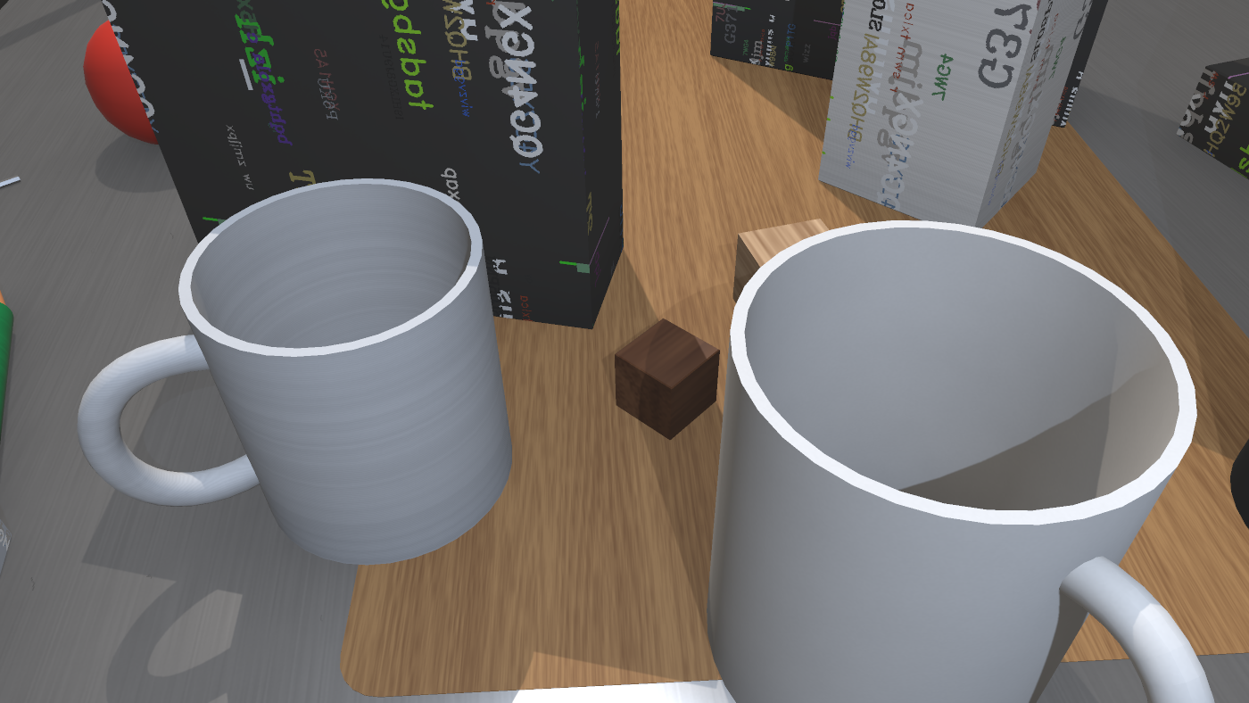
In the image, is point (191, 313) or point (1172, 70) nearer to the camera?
point (191, 313)

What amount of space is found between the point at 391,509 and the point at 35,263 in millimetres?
242

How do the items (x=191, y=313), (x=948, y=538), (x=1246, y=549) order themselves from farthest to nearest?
(x=1246, y=549) > (x=191, y=313) > (x=948, y=538)

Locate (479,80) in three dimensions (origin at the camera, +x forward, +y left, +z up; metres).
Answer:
(0.292, 0.046, 0.086)

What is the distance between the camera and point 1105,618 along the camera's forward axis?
0.161 meters

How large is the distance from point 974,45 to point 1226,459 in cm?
17.2

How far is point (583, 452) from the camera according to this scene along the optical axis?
30.8 centimetres

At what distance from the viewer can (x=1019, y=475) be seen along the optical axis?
0.801ft

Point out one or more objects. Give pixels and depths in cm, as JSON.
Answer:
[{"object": "cube", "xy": [666, 377], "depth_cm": 29.8}]

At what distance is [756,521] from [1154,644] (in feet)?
0.242

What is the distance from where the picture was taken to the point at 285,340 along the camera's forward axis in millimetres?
294

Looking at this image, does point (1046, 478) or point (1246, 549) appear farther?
point (1246, 549)

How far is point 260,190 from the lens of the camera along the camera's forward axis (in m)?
0.343

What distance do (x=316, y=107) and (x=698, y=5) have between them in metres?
0.344

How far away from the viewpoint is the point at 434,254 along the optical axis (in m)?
0.287

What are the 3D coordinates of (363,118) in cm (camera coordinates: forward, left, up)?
(31.1, 8.9, 7.9)

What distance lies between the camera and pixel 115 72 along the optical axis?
0.420 meters

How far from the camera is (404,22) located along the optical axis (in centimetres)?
28.4
